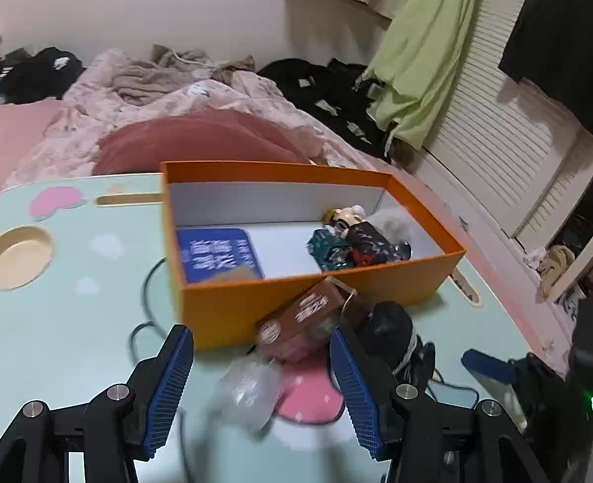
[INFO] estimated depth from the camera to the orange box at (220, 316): 6.3 in
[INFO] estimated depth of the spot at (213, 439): 5.5 in
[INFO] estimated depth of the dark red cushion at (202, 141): 13.9 in
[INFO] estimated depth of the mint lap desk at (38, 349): 5.2 in
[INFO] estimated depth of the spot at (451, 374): 8.8 in
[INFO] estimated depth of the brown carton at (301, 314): 6.5 in
